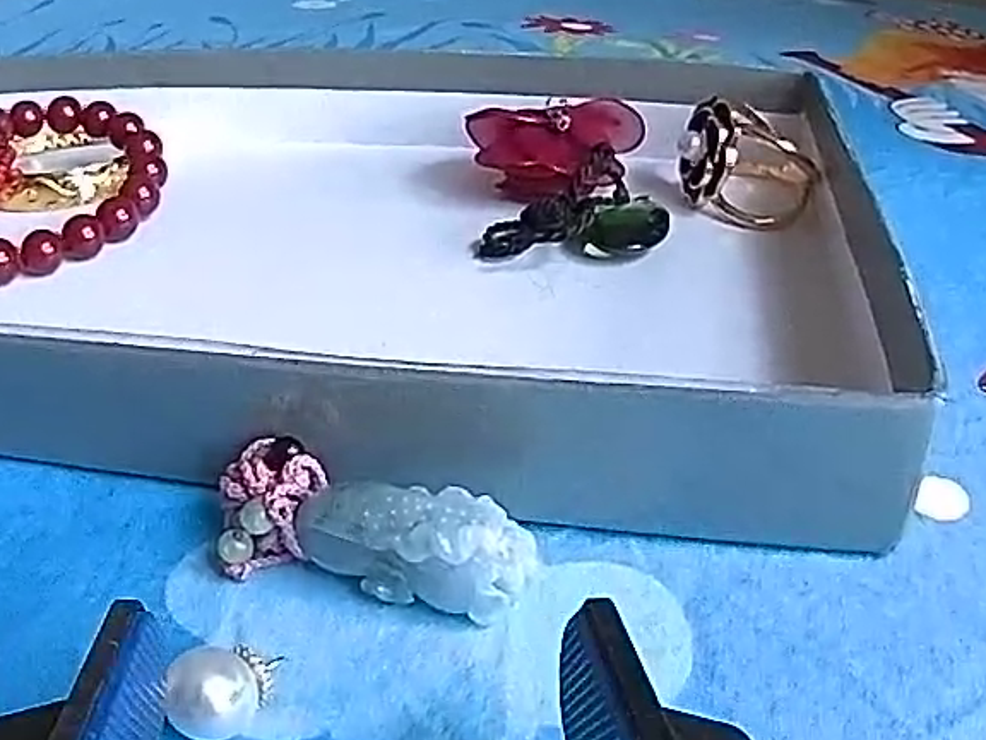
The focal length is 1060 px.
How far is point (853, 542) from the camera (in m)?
0.160
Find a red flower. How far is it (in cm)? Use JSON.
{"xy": [538, 149], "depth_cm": 26.2}
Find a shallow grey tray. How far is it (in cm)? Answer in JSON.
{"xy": [795, 466], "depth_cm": 15.4}
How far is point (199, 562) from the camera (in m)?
0.174
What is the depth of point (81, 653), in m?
0.157
